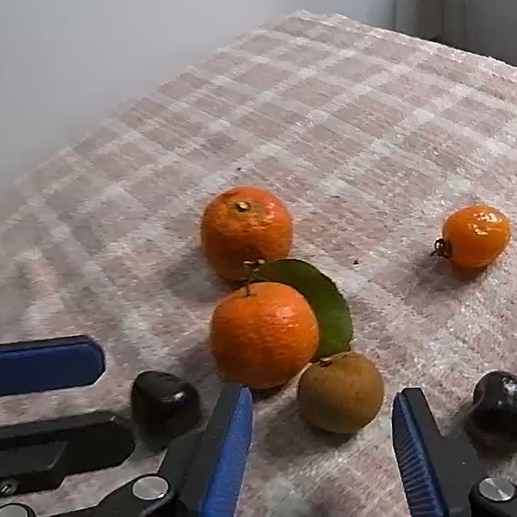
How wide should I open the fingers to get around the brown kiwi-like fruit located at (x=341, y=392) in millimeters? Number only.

27

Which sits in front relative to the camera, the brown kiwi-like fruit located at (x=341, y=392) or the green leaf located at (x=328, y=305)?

brown kiwi-like fruit

